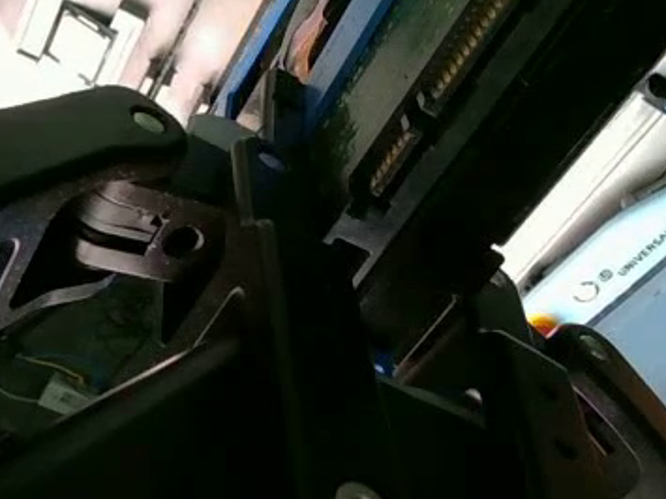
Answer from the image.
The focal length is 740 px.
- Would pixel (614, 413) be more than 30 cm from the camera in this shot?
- No
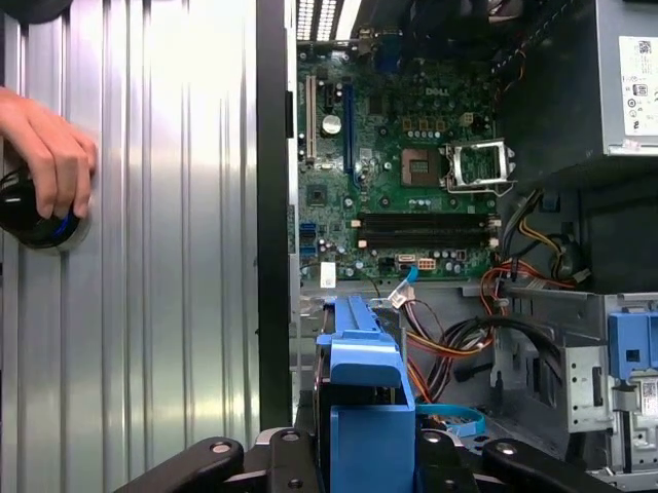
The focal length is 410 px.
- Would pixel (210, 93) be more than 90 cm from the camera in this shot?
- No
